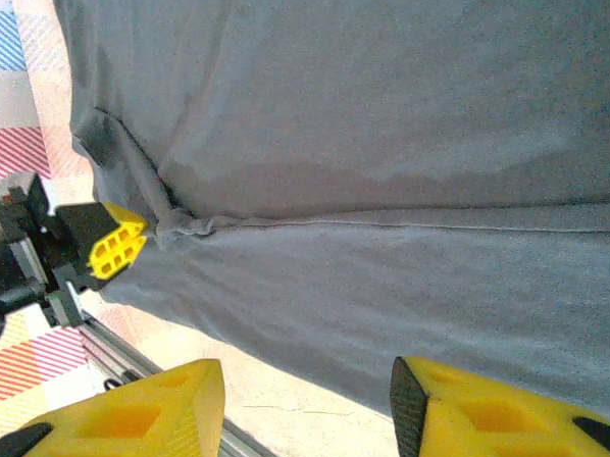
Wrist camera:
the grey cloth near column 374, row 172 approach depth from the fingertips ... 129 mm
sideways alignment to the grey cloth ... 36 mm right
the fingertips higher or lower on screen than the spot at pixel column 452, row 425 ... higher
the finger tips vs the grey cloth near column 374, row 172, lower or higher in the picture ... lower
